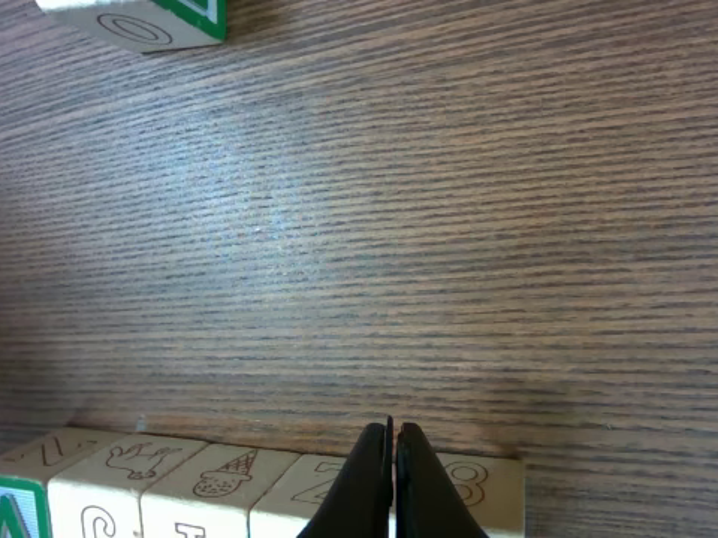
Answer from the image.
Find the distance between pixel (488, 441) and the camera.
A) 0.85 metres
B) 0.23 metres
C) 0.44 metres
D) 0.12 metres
D
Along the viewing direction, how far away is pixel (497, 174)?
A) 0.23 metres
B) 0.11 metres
B
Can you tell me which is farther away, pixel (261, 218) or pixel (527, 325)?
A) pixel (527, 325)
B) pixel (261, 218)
B
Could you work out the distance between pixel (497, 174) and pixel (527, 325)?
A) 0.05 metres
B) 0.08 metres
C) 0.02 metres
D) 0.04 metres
D
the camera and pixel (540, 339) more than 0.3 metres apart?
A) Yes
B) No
B
